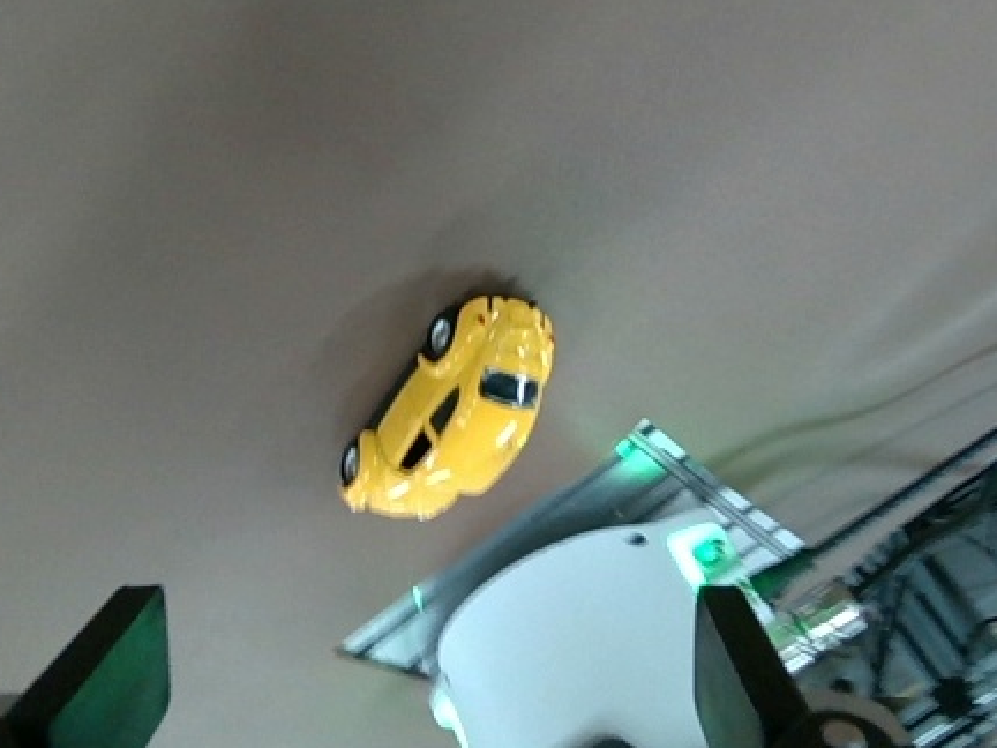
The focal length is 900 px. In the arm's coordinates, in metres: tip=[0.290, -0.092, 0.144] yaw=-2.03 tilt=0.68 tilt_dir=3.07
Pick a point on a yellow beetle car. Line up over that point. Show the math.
Yellow beetle car: at (453, 425)
Going straight down, the gripper lands at: (304, 164)
Error right in the picture ≈ 0.032 m
Error up in the picture ≈ -0.092 m
Picture right, in the arm's axes = (cos(yaw), sin(yaw)) = (cos(-2.03), sin(-2.03)) = (-0.443, -0.896)
Picture up, in the arm's axes = (-sin(yaw), cos(yaw)) = (0.896, -0.443)
Move = error right * picture right + error up * picture up = 0.032 * (-0.443, -0.896) + (-0.092) * (0.896, -0.443) = (-0.097, 0.012) m
Goal = tip + move = (0.290, -0.092) + (-0.097, 0.012) = (0.193, -0.080) m
Length of the move = sqrt((-0.097)^2 + 0.012^2) = 0.098 m
Already lined up (within 0.02 m)? 0.098 >= 0.02, so no
